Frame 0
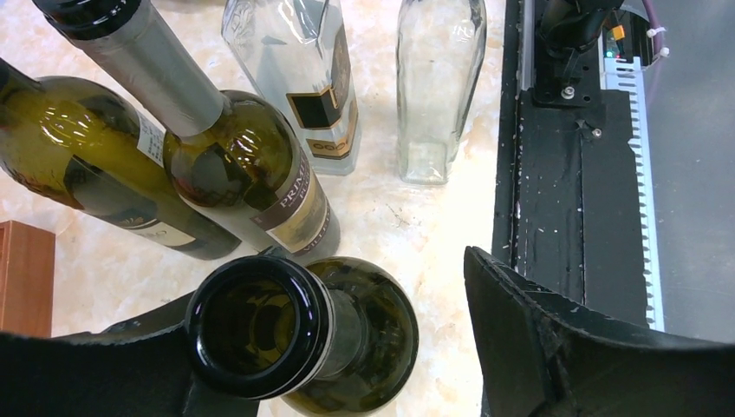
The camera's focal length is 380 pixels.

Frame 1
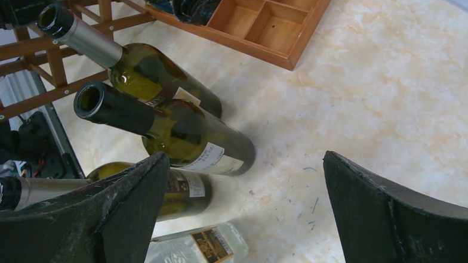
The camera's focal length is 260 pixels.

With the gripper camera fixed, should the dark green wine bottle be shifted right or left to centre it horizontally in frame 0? right
